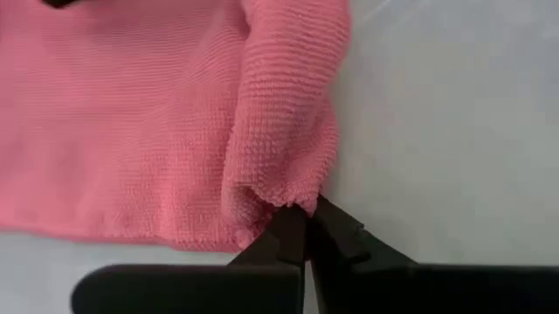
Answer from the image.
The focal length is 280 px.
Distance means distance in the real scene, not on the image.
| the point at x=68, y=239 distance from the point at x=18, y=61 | 10.5 centimetres |
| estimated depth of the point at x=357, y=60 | 13.1 centimetres |
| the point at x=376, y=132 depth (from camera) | 12.0 centimetres |
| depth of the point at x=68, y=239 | 13.9 centimetres |
